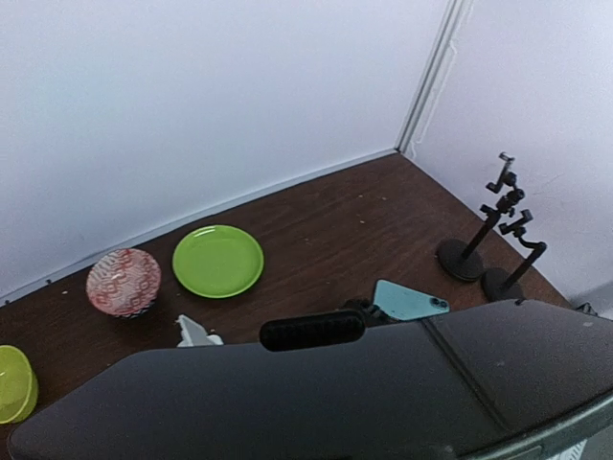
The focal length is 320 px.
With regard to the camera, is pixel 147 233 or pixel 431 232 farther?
pixel 431 232

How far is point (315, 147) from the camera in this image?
0.718m

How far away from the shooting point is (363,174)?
0.796 metres

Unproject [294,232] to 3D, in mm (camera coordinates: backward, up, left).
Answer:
(-616, 14, 39)

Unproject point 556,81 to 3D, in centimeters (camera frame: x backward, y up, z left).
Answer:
(-54.0, 36.6, -56.3)

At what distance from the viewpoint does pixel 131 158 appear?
441 millimetres

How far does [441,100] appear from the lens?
2.642 feet

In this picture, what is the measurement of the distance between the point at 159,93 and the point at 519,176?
82.7 centimetres

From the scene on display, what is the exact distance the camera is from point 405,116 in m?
0.869

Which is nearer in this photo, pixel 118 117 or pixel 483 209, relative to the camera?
pixel 118 117

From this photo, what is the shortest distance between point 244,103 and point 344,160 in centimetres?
36.8

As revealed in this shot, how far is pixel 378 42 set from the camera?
0.604 m

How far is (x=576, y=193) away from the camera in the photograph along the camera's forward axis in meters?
0.605

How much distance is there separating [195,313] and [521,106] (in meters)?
0.840

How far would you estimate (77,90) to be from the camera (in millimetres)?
312

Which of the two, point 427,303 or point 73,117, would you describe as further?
point 427,303

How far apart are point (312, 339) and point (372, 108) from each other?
757mm
